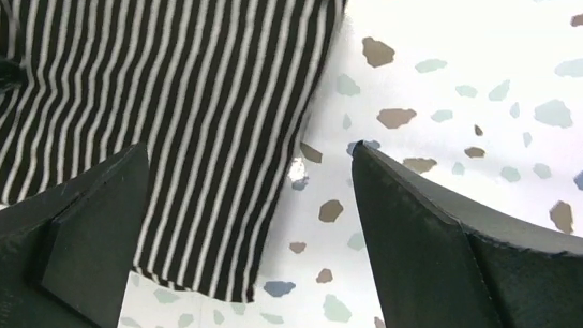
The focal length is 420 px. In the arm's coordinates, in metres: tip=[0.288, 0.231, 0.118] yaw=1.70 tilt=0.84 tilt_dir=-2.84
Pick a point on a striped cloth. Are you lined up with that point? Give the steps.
Striped cloth: at (174, 30)
Spot straight below the gripper: (281, 127)
Offset right in the picture: about -0.063 m
Offset up in the picture: about 0.056 m
Picture right, in the arm's axes = (cos(yaw), sin(yaw)) = (cos(1.70), sin(1.70)) = (-0.129, 0.992)
Picture up, in the arm's axes = (-sin(yaw), cos(yaw)) = (-0.992, -0.129)
Move = offset right * picture right + offset up * picture up = -0.063 * (-0.129, 0.992) + 0.056 * (-0.992, -0.129) = (-0.047, -0.070) m
Goal = tip + move = (0.288, 0.231) + (-0.047, -0.070) = (0.241, 0.161) m
Distance to move = sqrt((-0.047)^2 + (-0.070)^2) = 0.084 m
Lined up (within 0.02 m)? 0.084 >= 0.02, so no
